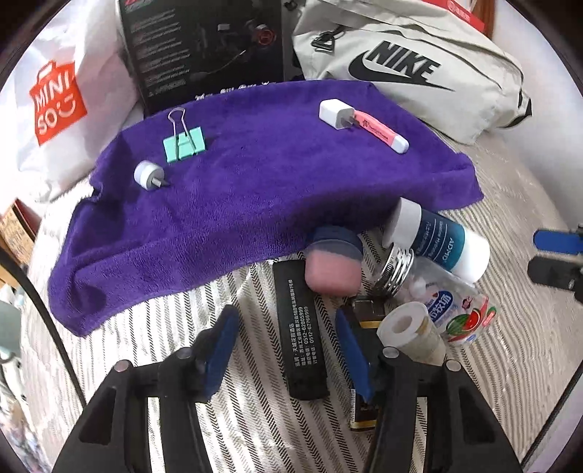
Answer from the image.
Estimate the camera's range to the black lighter located at 301,331.
[a] 2.7 inches [b] 4.0 inches [c] 1.8 inches [d] 6.0 inches
b
Range to the small round grey plug located at 148,175?
[a] 6.1 inches [b] 11.1 inches
a
At what distance from the camera does the purple towel located at 255,175 appear?
[a] 16.5 inches [b] 4.4 inches [c] 6.8 inches [d] 10.6 inches
c
Which one's nearer, the small paper roll located at 408,329 or the white-capped blue bottle located at 437,240?
[a] the small paper roll [b] the white-capped blue bottle
a
Compare the depth of the white charger located at 336,113 and the pink-and-blue capped tube located at 333,260; which is closer to the camera?
[a] the pink-and-blue capped tube [b] the white charger
a
